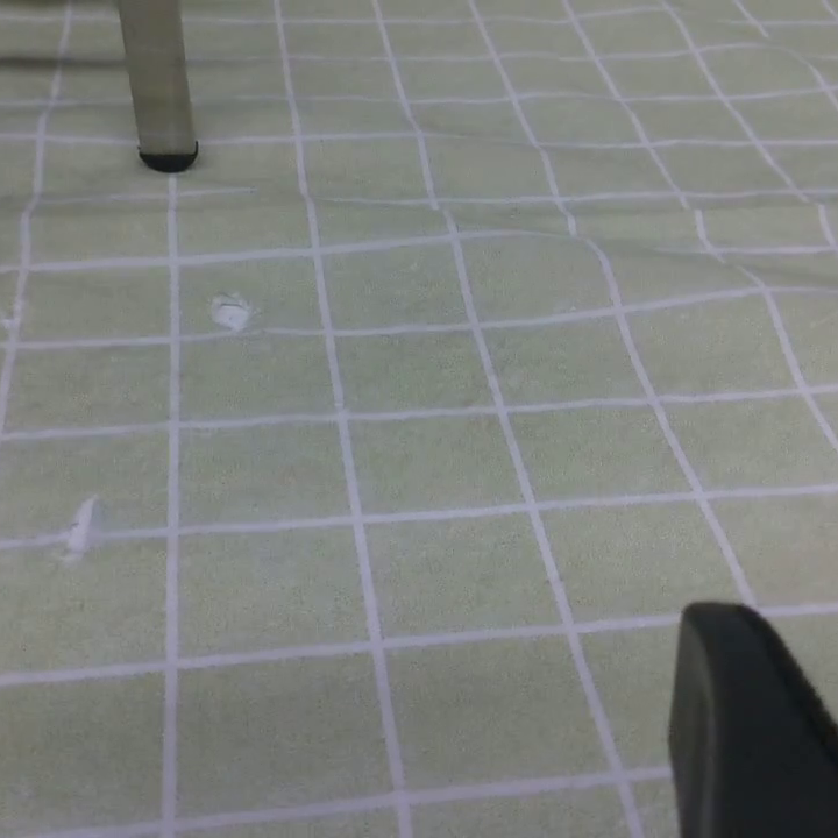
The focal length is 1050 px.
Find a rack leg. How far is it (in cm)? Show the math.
Pixel: (158, 83)
Endpoints: (131, 88), (188, 80)
Apparent span = sqrt((188 - 131)**2 + (88 - 80)**2) = 58 px
Physical span ~ 2.1 cm
Depth = focal length * physical span / apparent span = 1050 * 2.1 / 58 = 38.0 cm
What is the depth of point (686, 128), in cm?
45.8
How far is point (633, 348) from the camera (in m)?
0.332
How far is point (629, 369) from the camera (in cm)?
32.6
